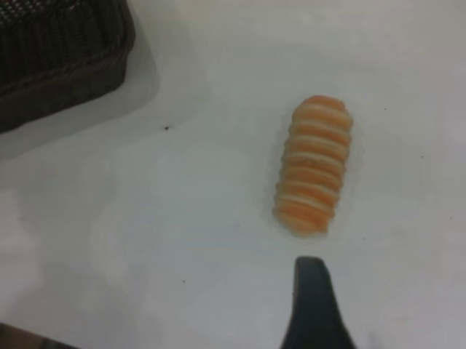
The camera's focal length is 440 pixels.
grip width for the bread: 63 mm
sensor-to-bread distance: 420 mm
